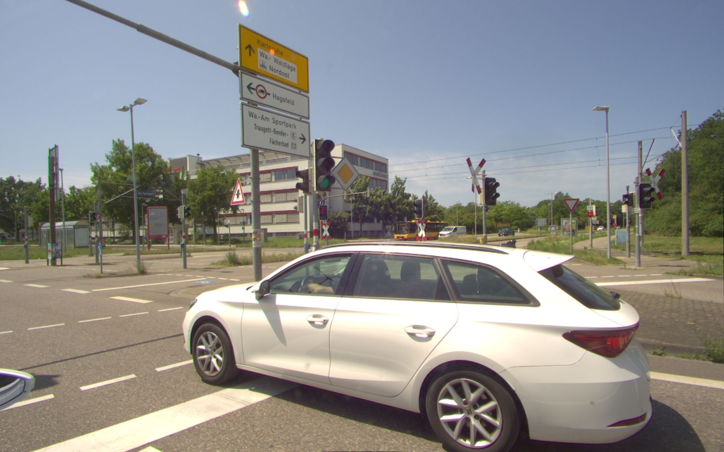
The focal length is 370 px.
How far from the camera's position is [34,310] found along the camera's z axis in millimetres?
7915

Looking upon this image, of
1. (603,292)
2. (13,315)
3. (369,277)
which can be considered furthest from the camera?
(13,315)

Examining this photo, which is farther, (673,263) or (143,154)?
(143,154)

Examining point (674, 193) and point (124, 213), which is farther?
point (124, 213)

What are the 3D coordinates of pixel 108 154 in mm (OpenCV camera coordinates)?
(-37870, -11229, 55115)

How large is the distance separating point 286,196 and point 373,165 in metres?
19.8

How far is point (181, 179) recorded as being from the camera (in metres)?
63.2

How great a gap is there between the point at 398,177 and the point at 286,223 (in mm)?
22565

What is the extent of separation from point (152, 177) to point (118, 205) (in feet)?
21.9

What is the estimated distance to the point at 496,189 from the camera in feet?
44.0

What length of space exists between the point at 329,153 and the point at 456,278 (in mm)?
6134

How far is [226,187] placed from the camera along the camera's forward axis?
51016 millimetres

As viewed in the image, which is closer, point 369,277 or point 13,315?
point 369,277

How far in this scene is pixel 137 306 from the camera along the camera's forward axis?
27.3 feet

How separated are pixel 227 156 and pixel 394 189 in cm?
3140

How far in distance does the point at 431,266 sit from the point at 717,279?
1405 cm

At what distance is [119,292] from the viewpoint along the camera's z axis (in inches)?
416

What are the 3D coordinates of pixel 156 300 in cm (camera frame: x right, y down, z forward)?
(-505, 161, 908)

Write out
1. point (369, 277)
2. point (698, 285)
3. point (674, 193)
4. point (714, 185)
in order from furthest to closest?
1. point (674, 193)
2. point (714, 185)
3. point (698, 285)
4. point (369, 277)

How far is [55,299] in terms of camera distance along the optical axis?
934cm

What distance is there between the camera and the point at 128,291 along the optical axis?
10710 millimetres

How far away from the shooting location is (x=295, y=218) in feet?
186

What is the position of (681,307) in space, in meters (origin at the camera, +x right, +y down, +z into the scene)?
(6.12, 1.37, 7.11)
